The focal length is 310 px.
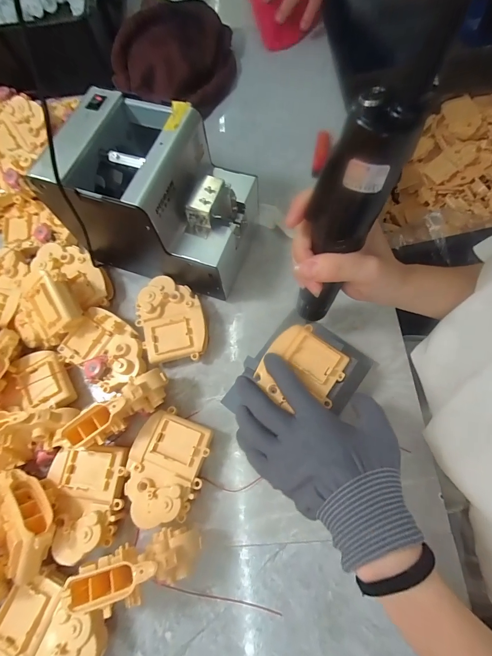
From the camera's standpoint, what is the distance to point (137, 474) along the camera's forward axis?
29.5 cm

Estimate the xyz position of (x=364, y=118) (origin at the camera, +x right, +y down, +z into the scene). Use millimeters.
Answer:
(58, -101, 149)

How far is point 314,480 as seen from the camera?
0.752ft

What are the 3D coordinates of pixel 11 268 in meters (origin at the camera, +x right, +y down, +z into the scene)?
(-0.288, -0.073, 0.378)

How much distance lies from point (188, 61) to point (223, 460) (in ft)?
1.880

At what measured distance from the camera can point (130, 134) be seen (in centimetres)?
33.6

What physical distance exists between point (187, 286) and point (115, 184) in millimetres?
135

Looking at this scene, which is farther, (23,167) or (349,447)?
(23,167)

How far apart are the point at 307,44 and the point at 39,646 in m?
0.848

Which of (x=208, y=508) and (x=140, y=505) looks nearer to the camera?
(x=140, y=505)

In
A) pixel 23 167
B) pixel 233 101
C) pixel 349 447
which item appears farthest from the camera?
pixel 233 101

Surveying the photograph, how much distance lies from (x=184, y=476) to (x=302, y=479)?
11.9 centimetres

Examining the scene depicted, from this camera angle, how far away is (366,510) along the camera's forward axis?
8.15 inches

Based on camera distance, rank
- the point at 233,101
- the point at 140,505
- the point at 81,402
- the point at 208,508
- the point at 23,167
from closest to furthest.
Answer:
the point at 140,505 → the point at 208,508 → the point at 81,402 → the point at 23,167 → the point at 233,101

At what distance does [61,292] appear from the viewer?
12.79 inches

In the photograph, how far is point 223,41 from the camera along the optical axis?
0.516 metres

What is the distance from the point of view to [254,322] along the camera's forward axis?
373 millimetres

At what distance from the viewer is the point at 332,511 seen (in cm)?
21.9

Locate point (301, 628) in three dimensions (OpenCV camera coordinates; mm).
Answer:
(49, 263, 270)

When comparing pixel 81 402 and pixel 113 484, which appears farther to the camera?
pixel 81 402

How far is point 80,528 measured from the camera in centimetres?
27.4

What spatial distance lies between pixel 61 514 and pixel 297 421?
0.236 m

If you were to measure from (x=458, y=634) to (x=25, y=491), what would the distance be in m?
0.356
